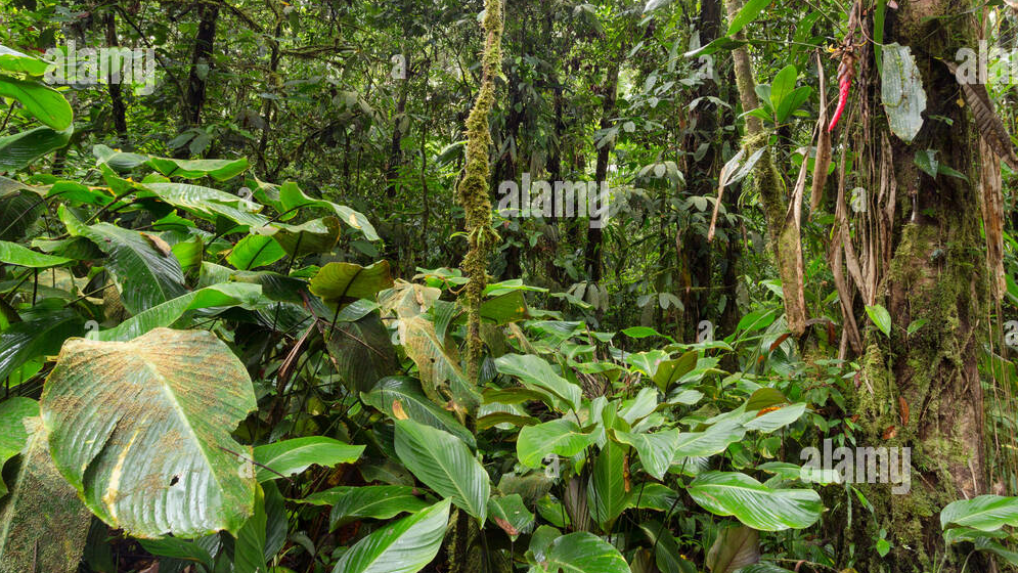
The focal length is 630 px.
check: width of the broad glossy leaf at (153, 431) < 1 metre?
Yes
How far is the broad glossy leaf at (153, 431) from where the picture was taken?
Roughly 1.30 metres.
